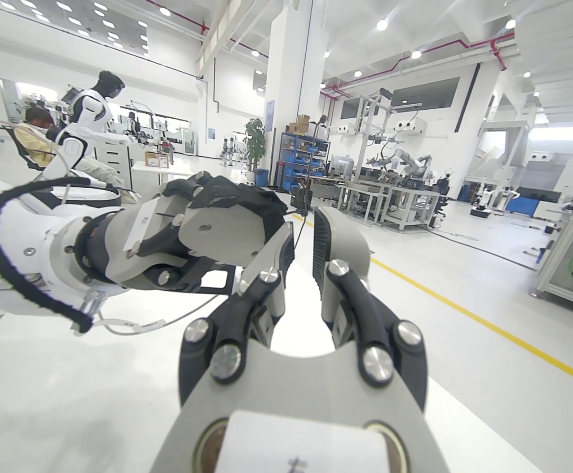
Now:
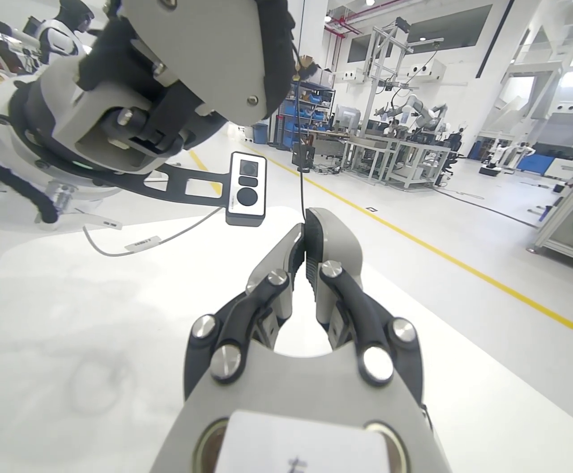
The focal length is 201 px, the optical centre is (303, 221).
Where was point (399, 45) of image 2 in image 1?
[384, 108]
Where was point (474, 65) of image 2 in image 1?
[452, 122]
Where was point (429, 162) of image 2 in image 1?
[421, 205]
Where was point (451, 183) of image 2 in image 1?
[444, 225]
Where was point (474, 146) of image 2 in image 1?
[462, 190]
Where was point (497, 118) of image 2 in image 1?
[479, 165]
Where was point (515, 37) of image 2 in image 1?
[484, 101]
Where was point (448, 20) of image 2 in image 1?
[425, 88]
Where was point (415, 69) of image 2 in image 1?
[400, 124]
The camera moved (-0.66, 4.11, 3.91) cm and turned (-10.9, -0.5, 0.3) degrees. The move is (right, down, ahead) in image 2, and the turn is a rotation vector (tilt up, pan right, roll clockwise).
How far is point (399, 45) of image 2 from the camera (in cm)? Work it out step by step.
Same point in image 1: (384, 108)
Lens distortion: small
With the camera's turn undone = (384, 108) rotated by (10.9, 0.5, -0.3) degrees = (397, 50)
Parallax in y = 50 − 45 = 5 px, too small to triangulate
Depth by eye ≈ 342.6 cm
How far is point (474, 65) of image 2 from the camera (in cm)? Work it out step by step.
Same point in image 1: (452, 122)
Lens distortion: small
With the camera's turn undone = (452, 122) rotated by (10.9, 0.5, -0.3) degrees = (473, 67)
Parallax in y = 67 − 65 = 2 px, too small to triangulate
Depth by eye ≈ 472.0 cm
